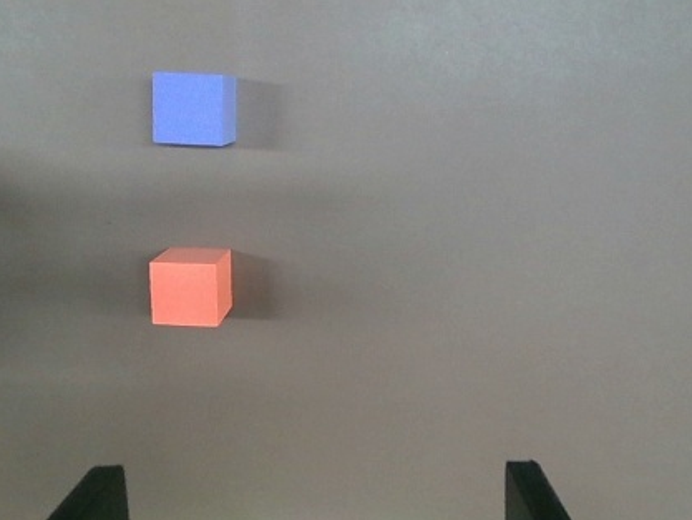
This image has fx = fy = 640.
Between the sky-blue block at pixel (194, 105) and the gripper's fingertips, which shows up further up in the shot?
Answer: The sky-blue block at pixel (194, 105).
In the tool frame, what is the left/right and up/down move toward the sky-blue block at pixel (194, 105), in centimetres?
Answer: Left by 12.6 cm, up by 12.9 cm.
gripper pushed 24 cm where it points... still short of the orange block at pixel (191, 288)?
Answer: Yes.
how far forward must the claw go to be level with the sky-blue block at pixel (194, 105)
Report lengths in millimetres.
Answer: 404 mm.
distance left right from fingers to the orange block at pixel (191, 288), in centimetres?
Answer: Left by 13.8 cm.
